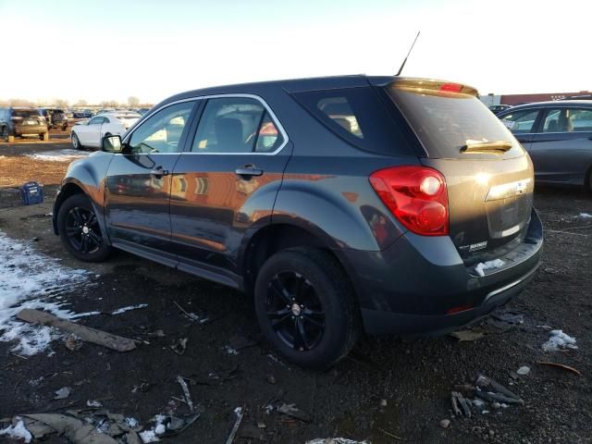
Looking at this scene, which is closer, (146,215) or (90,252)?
(146,215)

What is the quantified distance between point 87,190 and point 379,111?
3342mm

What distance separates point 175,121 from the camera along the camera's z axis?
382 centimetres

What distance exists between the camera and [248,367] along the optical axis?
2893mm

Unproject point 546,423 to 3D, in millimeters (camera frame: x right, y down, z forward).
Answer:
(1321, 1062, 2334)

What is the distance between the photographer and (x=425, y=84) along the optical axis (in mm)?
2740

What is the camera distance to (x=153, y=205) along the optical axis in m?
3.80

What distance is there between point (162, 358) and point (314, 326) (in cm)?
107

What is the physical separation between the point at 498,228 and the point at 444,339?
40.0 inches

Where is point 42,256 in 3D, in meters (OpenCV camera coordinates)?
(-2.90, 0.40, 5.05)

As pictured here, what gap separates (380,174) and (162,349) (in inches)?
76.6

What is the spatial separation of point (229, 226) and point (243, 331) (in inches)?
33.0

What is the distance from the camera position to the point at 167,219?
12.0ft

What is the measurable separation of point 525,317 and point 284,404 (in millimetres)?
2157

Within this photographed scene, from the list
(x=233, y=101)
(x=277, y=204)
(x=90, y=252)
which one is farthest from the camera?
(x=90, y=252)

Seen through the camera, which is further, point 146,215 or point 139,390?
point 146,215

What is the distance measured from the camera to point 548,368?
284 centimetres

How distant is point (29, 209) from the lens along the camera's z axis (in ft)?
24.7

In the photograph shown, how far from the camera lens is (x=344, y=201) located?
8.16 feet

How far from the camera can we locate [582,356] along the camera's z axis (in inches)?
116

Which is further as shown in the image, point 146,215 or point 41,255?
point 41,255

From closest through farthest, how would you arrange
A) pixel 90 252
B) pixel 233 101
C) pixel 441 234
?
pixel 441 234 < pixel 233 101 < pixel 90 252

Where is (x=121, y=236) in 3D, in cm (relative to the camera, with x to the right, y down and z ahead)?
(-168, 14, 427)
